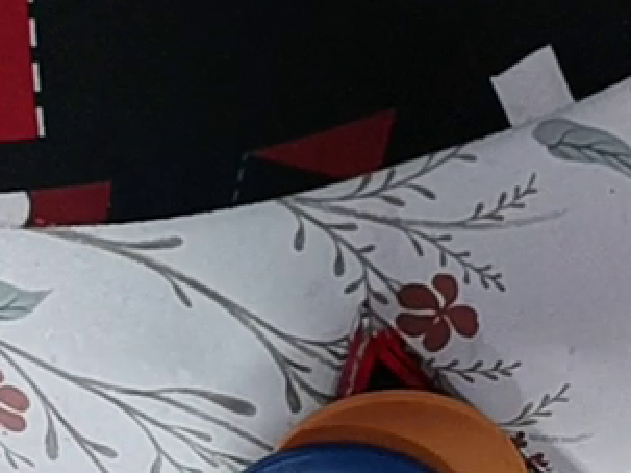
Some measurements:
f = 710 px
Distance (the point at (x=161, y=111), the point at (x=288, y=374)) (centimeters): 5.0
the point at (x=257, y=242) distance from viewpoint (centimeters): 11.9
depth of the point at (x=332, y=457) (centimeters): 10.9
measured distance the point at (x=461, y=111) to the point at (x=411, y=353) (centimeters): 4.3
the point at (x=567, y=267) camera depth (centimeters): 11.7
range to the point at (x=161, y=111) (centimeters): 11.2
